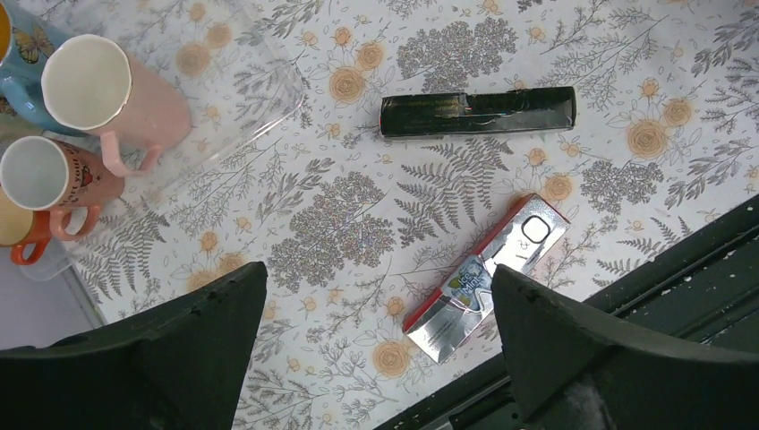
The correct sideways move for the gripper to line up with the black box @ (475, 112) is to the right.
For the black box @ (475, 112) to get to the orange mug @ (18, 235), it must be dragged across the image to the left.
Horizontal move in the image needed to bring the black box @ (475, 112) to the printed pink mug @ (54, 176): left.
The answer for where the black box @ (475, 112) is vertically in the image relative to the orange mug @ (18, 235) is up.
